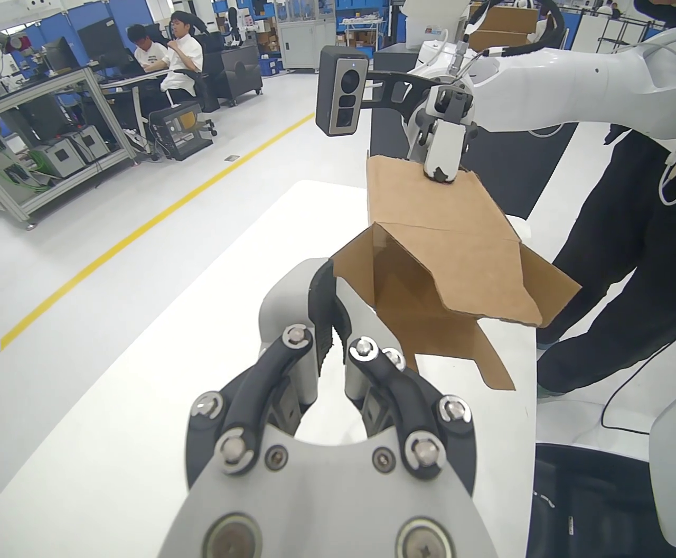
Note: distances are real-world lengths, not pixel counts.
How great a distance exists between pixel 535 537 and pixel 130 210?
278.7cm

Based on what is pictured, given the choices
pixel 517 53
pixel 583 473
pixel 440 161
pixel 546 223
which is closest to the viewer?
pixel 440 161

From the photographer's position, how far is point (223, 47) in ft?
10.77

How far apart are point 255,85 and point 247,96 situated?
0.25 meters

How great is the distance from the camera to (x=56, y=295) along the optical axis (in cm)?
141.6

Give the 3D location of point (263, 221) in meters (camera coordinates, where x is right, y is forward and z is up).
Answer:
(-0.162, 0.616, 0.148)

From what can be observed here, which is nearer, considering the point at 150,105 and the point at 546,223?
the point at 546,223

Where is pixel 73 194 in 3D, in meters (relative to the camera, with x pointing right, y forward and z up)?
(-2.440, 2.234, 0.837)

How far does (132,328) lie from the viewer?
123.8 cm

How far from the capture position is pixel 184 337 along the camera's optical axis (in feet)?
1.39

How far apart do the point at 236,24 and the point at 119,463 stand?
221.42 inches

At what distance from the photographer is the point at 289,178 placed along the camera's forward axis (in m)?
2.10

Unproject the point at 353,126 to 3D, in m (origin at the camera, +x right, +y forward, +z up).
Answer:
(0.024, 0.247, 0.154)

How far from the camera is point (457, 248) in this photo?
0.432 feet

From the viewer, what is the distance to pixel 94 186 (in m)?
2.29

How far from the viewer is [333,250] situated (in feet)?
1.74

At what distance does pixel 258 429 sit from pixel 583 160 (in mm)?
3227

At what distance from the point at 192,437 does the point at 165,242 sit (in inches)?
76.30

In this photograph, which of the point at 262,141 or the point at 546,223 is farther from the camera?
the point at 262,141

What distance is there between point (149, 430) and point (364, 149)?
260.6 cm

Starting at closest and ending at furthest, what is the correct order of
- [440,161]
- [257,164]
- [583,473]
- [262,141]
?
[440,161]
[583,473]
[257,164]
[262,141]

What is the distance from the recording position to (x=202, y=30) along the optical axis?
298.1cm
